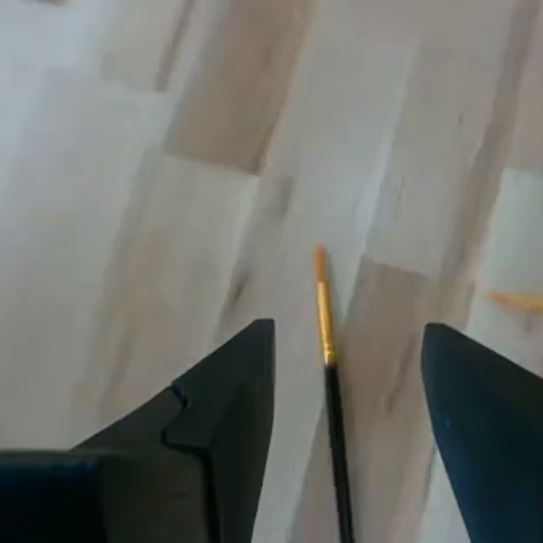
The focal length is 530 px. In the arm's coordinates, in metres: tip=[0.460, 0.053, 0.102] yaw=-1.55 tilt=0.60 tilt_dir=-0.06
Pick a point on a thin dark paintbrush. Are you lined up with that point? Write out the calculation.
Thin dark paintbrush: at (333, 393)
Where the gripper would land if lowered straight down: (321, 373)
Error right in the image: about 0.004 m
Error up in the image: about -0.006 m
Image right, in the arm's axes = (cos(yaw), sin(yaw)) = (cos(-1.55), sin(-1.55)) = (0.021, -1.000)
Image up, in the arm's axes = (-sin(yaw), cos(yaw)) = (1.000, 0.021)
Move = error right * image right + error up * image up = 0.004 * (0.021, -1.000) + (-0.006) * (1.000, 0.021) = (-0.006, -0.004) m
Goal = tip + move = (0.460, 0.053) + (-0.006, -0.004) = (0.454, 0.049) m
Length of the move = sqrt((-0.006)^2 + (-0.004)^2) = 0.007 m
Lined up (within 0.02 m)? 0.007 < 0.02, so yes
